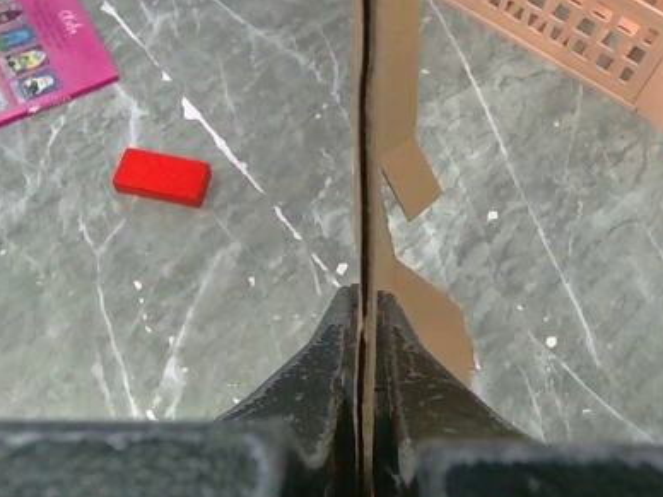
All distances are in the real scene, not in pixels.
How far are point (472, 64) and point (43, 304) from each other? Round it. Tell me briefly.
approx 14 inches
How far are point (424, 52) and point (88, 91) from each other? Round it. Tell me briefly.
approx 10 inches
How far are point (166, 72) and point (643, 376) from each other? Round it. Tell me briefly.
approx 15 inches
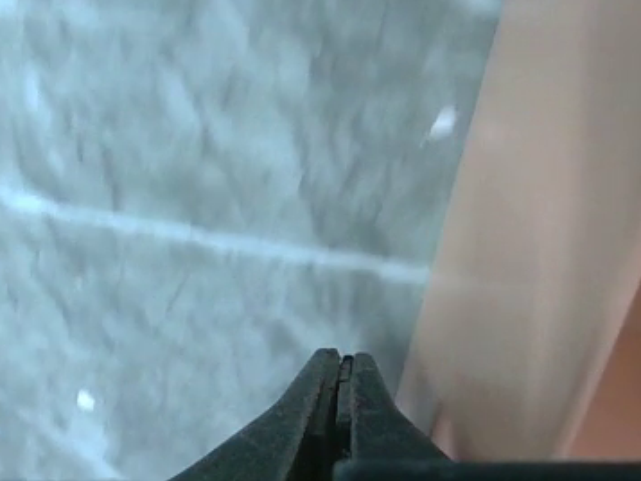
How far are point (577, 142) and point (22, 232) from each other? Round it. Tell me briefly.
approx 5 inches
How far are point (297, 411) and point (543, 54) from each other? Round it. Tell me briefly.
approx 3 inches
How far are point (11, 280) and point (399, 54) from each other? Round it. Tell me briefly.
approx 4 inches
